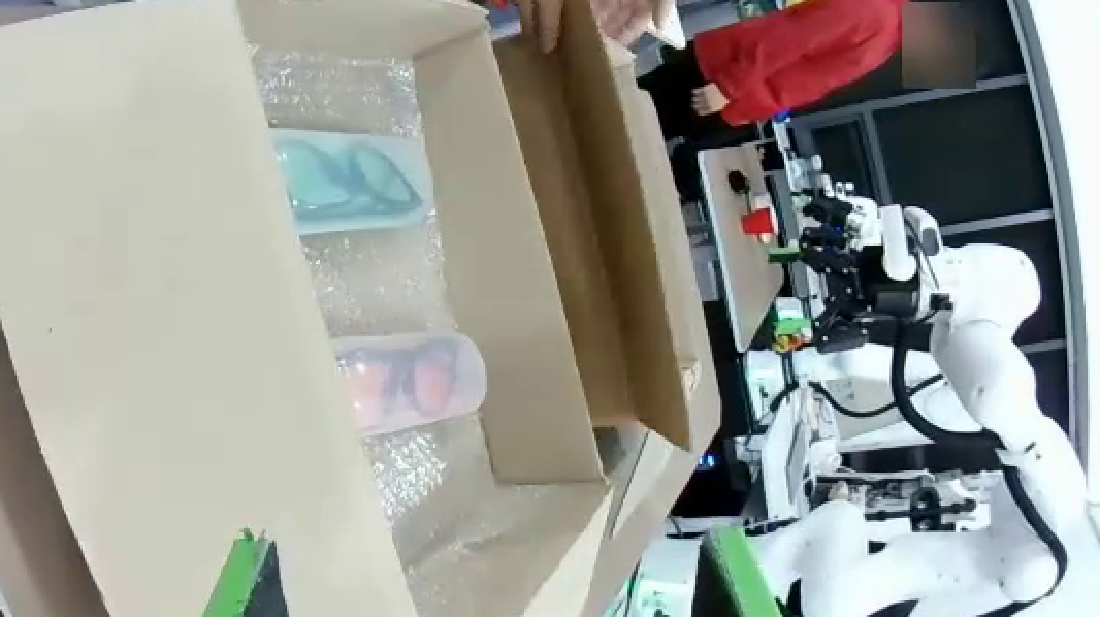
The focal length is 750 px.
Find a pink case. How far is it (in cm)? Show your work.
Location: (411, 380)
Edges: (408, 333), (414, 428)
Size in the image = √((414 - 408)² + (428 - 333)²) = 95 px
True size ≈ 6.6 cm
Distance from the camera = focal length × true size / size in the image = 750 × 6.6 / 95 = 52.1 cm
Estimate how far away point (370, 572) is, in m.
0.319
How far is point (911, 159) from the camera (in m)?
4.116
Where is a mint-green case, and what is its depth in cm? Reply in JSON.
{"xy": [351, 180], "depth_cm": 47.7}
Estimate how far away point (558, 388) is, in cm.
56.2
